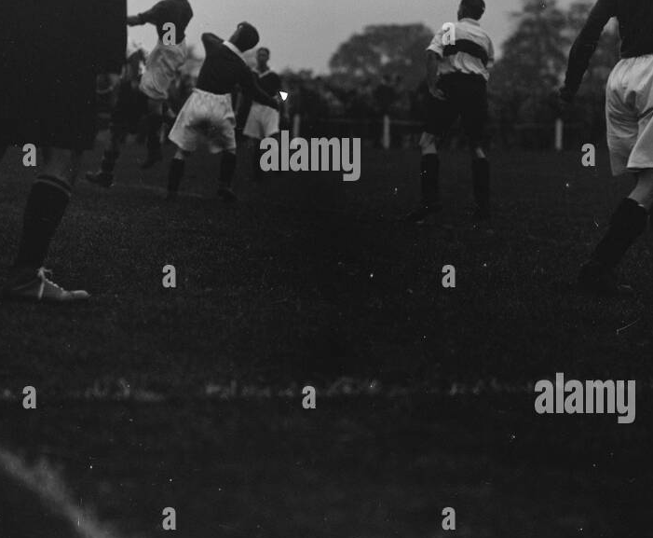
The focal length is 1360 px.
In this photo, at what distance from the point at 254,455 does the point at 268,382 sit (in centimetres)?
59

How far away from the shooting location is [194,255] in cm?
708

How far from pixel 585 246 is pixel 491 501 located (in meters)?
3.05

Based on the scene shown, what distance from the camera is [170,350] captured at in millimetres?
5340

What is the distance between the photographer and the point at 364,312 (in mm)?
5930

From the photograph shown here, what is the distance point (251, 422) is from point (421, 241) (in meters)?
2.48

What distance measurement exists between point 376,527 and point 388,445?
1.34 ft

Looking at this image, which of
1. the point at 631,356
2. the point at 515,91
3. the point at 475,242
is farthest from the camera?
the point at 515,91

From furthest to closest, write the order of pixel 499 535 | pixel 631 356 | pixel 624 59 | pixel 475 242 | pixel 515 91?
1. pixel 515 91
2. pixel 475 242
3. pixel 624 59
4. pixel 631 356
5. pixel 499 535

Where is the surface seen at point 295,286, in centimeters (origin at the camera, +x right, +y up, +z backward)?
(-14, -8, -617)

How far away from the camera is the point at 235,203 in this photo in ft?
31.3

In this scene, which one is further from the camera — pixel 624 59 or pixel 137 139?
pixel 137 139

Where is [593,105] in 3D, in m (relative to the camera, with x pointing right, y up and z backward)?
(2.46, 1.50, -12.49)

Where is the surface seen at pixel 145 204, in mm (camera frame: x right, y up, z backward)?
(-1172, 417, -8789)

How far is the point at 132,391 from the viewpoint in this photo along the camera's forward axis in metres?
4.95

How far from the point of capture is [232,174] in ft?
35.3

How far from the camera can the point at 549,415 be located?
5080mm

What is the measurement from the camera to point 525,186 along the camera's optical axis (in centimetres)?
987

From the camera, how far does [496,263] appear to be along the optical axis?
23.5 feet

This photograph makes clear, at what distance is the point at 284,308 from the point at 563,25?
88.5 inches

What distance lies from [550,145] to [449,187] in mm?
3884

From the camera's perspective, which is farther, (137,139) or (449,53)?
(137,139)

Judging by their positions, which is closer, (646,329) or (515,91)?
(646,329)
